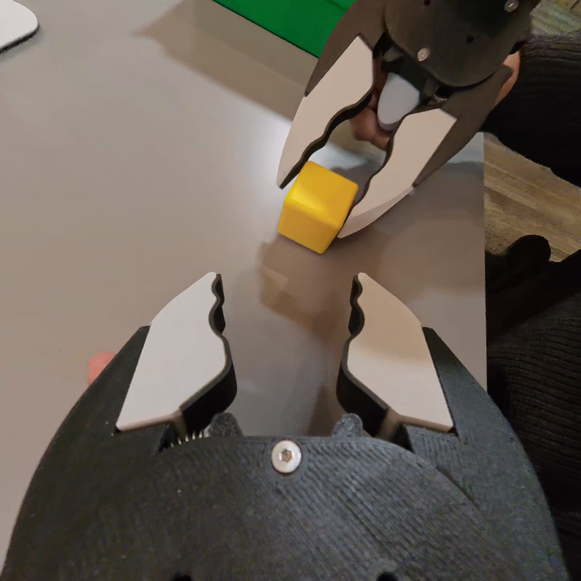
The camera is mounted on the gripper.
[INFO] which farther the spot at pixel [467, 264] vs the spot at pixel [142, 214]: the spot at pixel [467, 264]
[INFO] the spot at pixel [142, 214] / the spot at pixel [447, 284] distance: 10.1 in
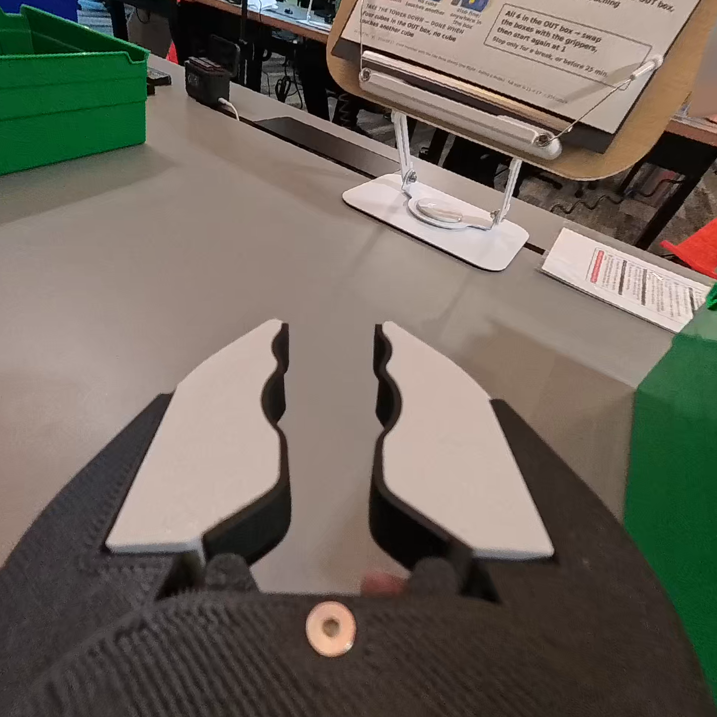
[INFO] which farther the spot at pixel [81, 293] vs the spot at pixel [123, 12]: the spot at pixel [123, 12]
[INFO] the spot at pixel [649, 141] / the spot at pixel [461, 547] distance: 16.4 in
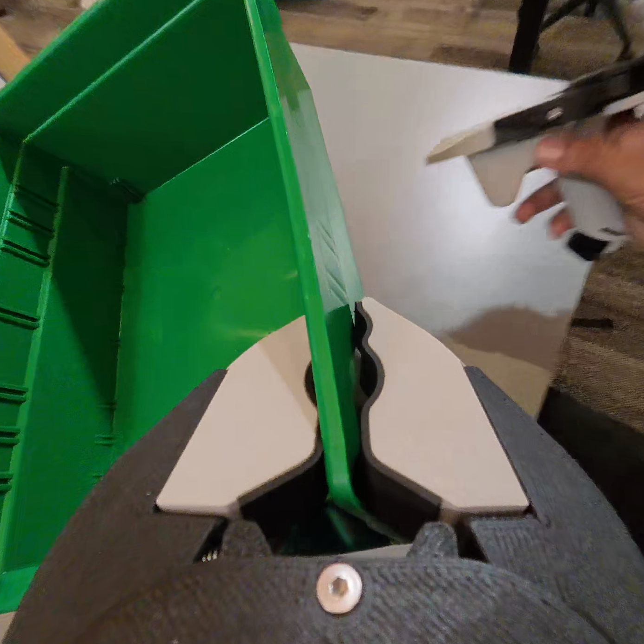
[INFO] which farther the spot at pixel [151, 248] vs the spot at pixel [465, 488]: the spot at pixel [151, 248]
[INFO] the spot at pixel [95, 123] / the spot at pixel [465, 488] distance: 12.6 in
